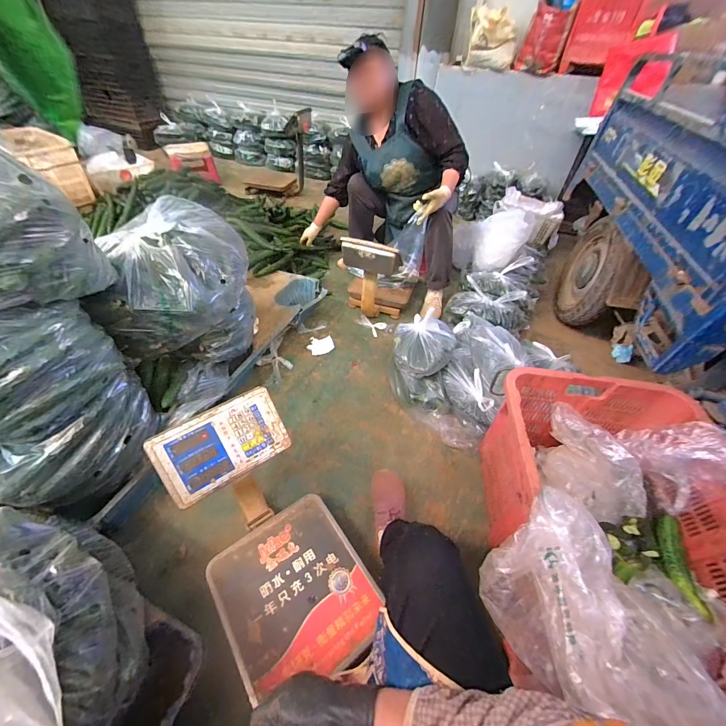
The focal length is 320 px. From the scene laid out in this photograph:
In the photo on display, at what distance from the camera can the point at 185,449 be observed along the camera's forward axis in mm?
600

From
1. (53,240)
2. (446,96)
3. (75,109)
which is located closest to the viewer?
(75,109)

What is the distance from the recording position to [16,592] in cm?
43.3

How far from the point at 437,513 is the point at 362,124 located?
1.503 metres

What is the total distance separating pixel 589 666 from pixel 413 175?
1458 millimetres

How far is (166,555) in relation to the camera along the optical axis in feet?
2.644

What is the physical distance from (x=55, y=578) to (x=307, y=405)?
27.53 inches

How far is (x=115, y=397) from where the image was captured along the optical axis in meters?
0.691

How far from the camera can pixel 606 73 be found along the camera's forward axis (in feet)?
5.477

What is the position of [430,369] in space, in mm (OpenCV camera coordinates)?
(219, 21, 1043)

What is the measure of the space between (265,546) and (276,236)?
4.439 feet

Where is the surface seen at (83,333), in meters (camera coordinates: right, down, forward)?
(-0.542, -0.058, 0.623)

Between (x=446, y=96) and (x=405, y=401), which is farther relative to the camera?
(x=446, y=96)

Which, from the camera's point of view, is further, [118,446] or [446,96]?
[446,96]

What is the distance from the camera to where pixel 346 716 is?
13.68 inches

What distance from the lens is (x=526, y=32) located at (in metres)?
1.735

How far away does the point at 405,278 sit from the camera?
1411 millimetres

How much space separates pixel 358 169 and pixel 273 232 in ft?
1.629

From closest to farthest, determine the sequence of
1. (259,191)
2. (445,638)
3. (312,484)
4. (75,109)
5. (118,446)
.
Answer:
1. (75,109)
2. (445,638)
3. (118,446)
4. (312,484)
5. (259,191)

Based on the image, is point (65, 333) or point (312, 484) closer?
point (65, 333)

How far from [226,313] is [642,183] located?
1419 millimetres

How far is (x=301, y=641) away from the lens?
2.053 ft

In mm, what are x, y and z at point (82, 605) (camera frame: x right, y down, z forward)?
(-435, 377, 497)
